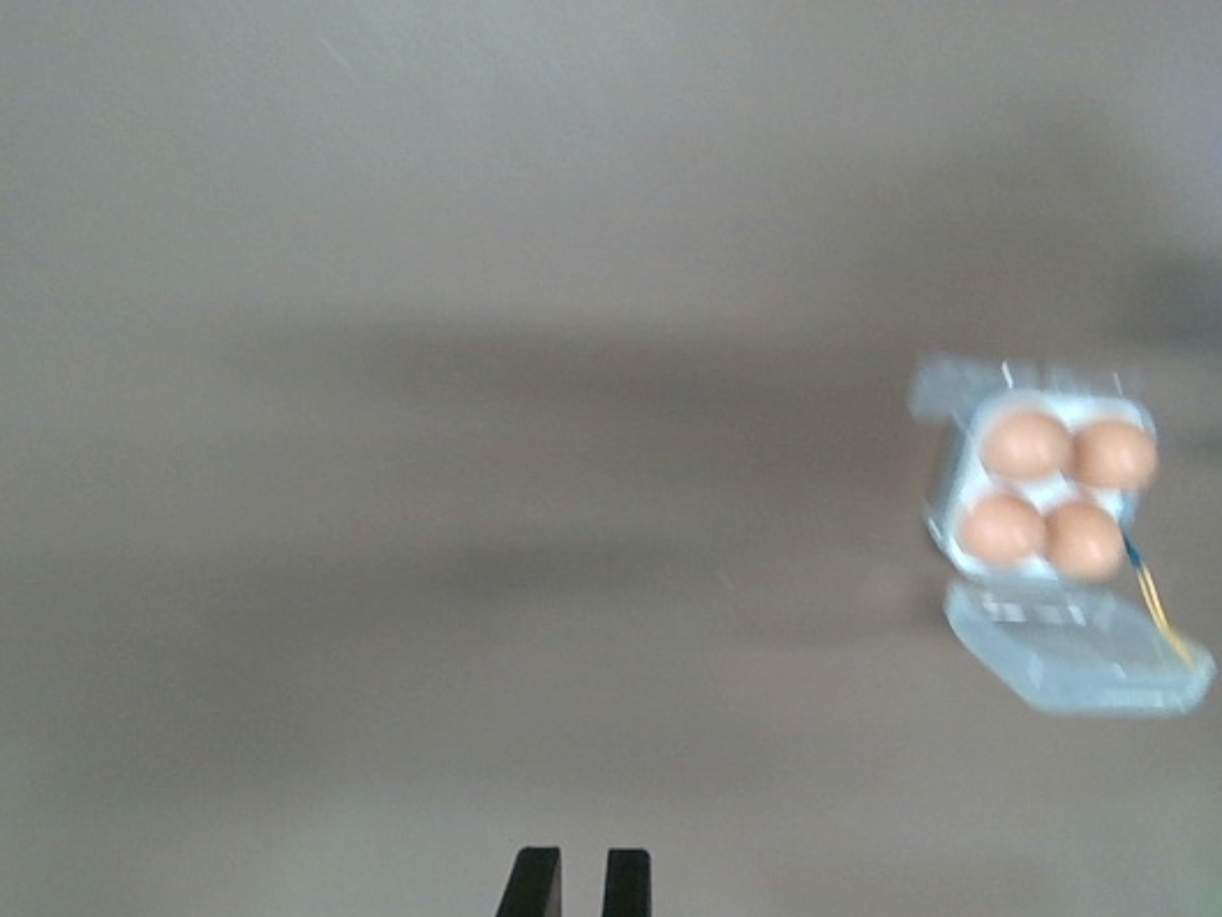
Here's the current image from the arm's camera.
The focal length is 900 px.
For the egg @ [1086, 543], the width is 40 mm.
